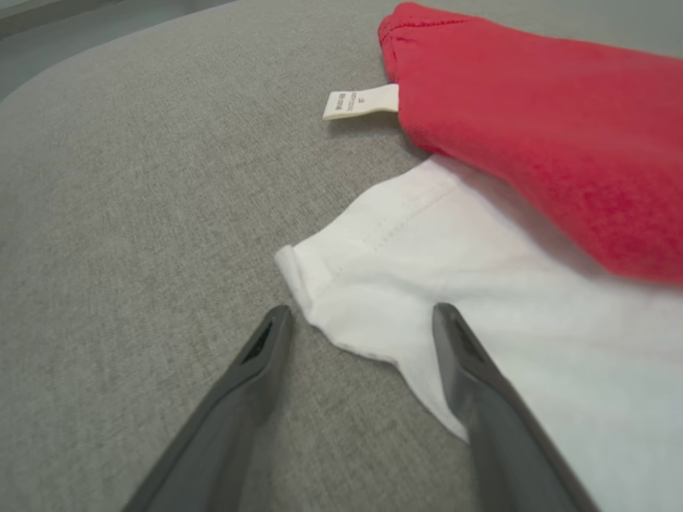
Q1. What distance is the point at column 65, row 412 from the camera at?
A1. approx. 10.1 centimeters

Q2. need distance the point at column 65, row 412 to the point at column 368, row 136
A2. approx. 15.6 centimeters

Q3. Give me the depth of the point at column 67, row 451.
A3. approx. 9.4 centimeters

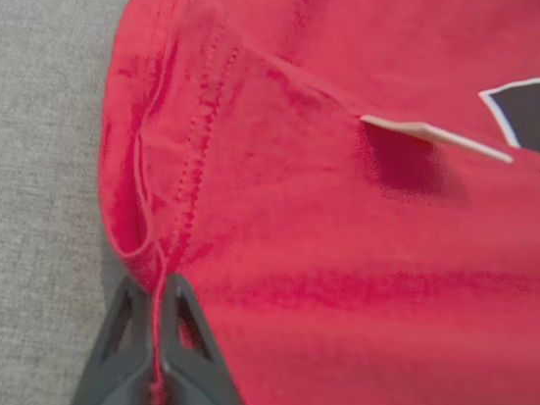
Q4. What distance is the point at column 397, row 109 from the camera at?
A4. approx. 18.3 centimeters

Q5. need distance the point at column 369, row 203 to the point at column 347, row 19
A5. approx. 10.7 centimeters

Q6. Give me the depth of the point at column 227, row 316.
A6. approx. 11.1 centimeters

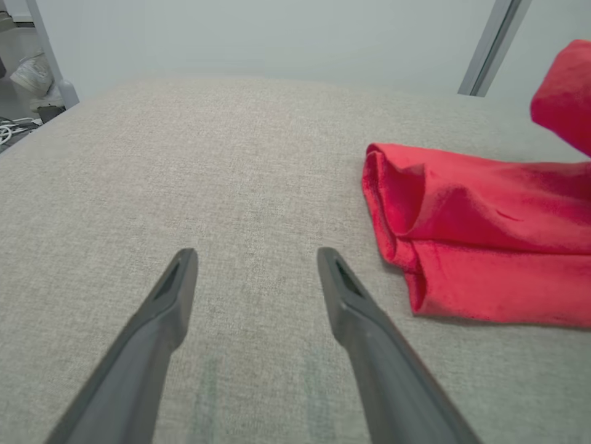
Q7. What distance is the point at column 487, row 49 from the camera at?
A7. approx. 66.1 centimeters

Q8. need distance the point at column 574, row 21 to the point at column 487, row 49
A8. approx. 15.5 centimeters

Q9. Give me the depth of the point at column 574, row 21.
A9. approx. 61.7 centimeters

